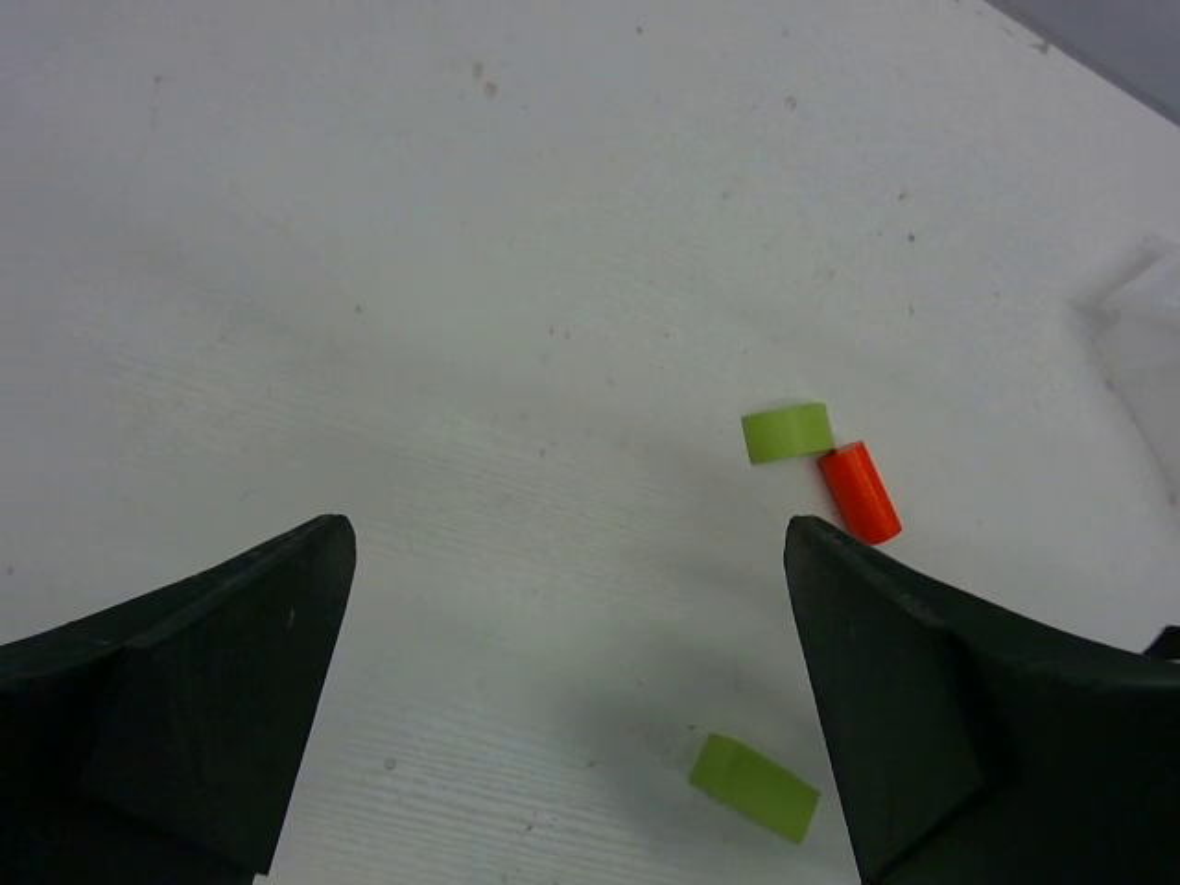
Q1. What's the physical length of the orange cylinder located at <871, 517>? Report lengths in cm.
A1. 5.3cm

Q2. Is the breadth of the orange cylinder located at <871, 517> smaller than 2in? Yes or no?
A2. yes

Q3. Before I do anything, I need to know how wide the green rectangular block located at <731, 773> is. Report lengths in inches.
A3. 1.0in

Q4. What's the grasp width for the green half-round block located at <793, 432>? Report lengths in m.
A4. 0.026m

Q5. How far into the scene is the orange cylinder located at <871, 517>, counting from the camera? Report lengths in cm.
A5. 36.7cm

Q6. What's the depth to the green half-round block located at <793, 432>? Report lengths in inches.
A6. 14.3in

